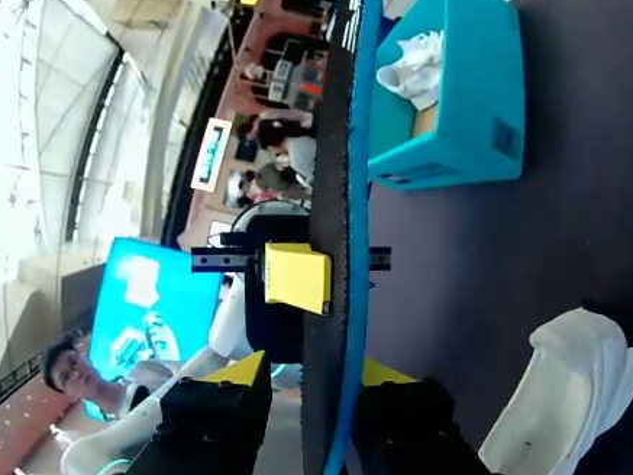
Checking: how far is pixel (184, 29) from my camera right now in m?
4.73 m
In three-dimensional space, how far apart are pixel (184, 29) and pixel (260, 86) in m?
2.14 m
Less than 0.8 m from the camera: is that where pixel (481, 342) is?
Yes
Compared with pixel (262, 341), is pixel (260, 86) closer to the camera?
No
